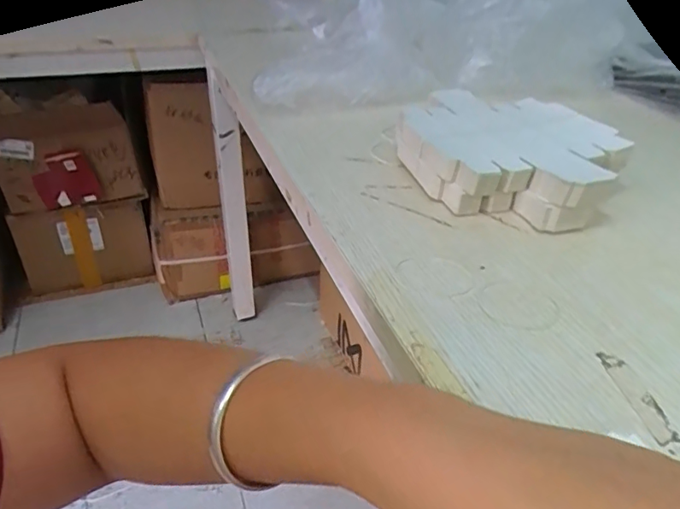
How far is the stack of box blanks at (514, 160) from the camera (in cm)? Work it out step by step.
Edges: (395, 136), (617, 178)
True span ≈ 23.0 cm
Span in pixels = sqrt((617 - 395)^2 + (178 - 136)^2) = 226 px
Focal length ≈ 520 px
Distance = focal length * true span / span in pixels = 520 * 23.0 / 226 = 52.9 cm
